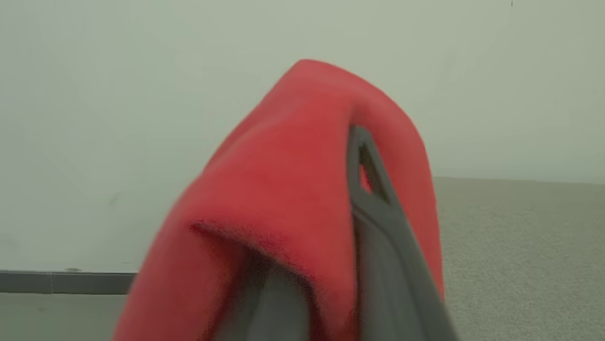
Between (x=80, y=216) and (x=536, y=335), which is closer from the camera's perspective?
(x=536, y=335)

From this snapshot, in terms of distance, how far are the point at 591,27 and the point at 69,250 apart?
881 millimetres

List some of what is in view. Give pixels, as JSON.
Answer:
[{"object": "cloth", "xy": [278, 198]}]

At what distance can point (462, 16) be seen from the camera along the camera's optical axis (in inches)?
22.77

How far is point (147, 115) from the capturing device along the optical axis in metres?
0.614

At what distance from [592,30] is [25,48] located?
0.795 m

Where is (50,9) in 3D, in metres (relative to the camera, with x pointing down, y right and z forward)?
(-0.203, -0.316, 0.528)

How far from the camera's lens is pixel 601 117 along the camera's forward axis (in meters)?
0.685

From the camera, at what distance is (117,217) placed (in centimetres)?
69.8

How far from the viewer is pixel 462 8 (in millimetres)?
573

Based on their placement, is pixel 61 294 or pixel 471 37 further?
pixel 61 294

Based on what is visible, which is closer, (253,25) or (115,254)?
(253,25)

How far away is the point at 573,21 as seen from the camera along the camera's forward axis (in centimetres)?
59.5

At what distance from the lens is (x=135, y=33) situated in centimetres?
55.3

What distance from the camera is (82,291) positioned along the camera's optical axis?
0.758m

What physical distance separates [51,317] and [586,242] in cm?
75.8

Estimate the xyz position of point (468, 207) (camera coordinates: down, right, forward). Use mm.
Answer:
(40, 186, 478)

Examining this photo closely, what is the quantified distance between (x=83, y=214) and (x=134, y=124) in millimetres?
181
